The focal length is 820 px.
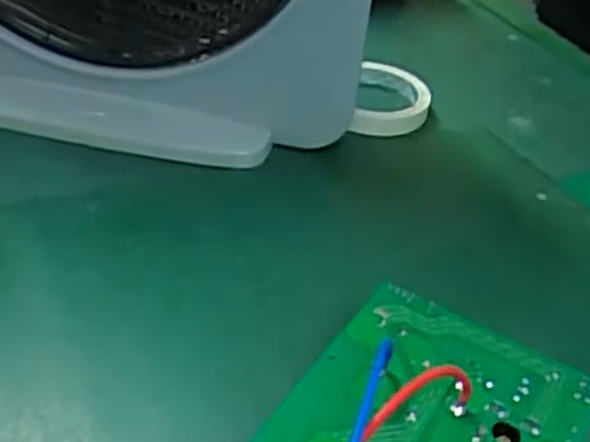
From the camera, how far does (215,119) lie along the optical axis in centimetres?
57.6

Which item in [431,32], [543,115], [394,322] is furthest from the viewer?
[431,32]

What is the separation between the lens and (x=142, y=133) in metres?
0.57

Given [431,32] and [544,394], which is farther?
[431,32]

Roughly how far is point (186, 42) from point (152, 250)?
187mm

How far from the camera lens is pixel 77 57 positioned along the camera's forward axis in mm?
571

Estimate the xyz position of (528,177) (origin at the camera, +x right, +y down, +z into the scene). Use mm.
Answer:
(173, -32, 606)

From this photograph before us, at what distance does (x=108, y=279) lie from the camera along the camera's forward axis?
465mm

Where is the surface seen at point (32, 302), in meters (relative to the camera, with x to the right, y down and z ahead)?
(-0.143, 0.045, 0.446)

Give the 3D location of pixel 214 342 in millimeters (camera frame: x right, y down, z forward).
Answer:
(-43, 65, 442)

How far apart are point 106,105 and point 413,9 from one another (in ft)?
1.29

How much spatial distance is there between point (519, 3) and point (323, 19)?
45.7 centimetres

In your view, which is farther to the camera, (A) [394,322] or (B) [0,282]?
(B) [0,282]

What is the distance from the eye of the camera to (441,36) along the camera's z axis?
803 millimetres

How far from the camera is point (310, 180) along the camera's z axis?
22.27 inches

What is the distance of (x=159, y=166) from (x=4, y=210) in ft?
0.36

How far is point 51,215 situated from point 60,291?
6.6 centimetres

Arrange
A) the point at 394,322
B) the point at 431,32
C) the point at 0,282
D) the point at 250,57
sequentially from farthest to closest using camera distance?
the point at 431,32, the point at 250,57, the point at 0,282, the point at 394,322

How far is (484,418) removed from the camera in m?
0.34

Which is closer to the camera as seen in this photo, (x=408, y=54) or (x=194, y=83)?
(x=194, y=83)

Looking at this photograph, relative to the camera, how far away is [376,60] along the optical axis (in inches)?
27.50

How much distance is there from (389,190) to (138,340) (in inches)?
8.37

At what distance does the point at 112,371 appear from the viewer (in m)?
0.42
